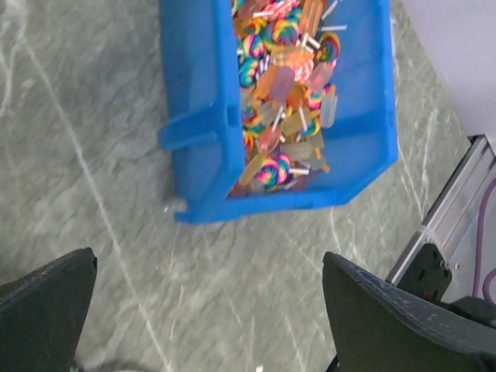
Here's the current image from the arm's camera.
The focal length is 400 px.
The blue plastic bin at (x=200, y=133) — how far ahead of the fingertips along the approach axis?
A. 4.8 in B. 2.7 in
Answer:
A
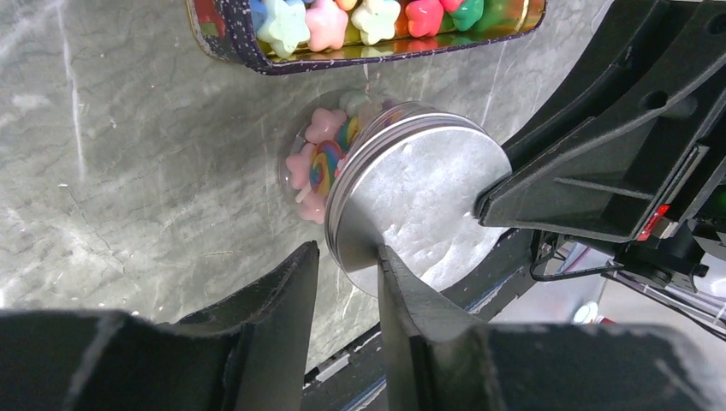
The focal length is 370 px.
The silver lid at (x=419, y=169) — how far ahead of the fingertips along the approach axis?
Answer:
0.6 in
